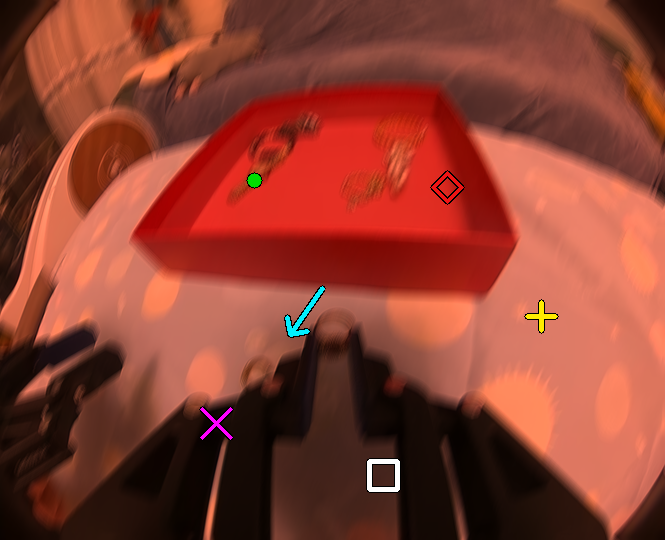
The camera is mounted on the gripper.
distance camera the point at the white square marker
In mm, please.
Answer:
89
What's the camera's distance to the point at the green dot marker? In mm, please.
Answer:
229
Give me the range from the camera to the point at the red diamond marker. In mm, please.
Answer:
185
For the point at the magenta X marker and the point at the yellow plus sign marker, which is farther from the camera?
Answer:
point at the yellow plus sign marker
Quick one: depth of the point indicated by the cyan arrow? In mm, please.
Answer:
140
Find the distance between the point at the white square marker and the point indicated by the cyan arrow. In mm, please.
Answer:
91
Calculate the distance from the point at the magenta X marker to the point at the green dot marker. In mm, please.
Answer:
217
